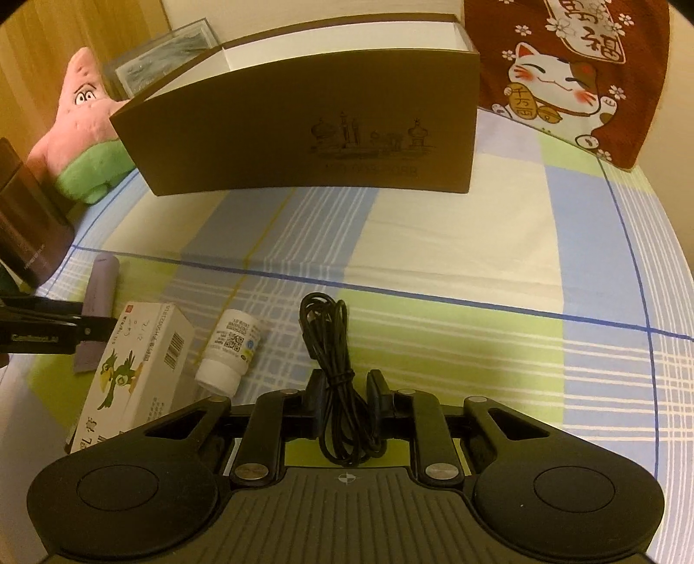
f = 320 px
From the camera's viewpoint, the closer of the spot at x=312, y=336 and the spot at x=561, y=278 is the spot at x=312, y=336.
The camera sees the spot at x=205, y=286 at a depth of 234 millimeters.
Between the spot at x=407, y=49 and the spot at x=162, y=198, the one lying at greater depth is the spot at x=162, y=198.
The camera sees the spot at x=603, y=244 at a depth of 196 millimeters.
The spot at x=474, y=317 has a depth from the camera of 185 millimeters.
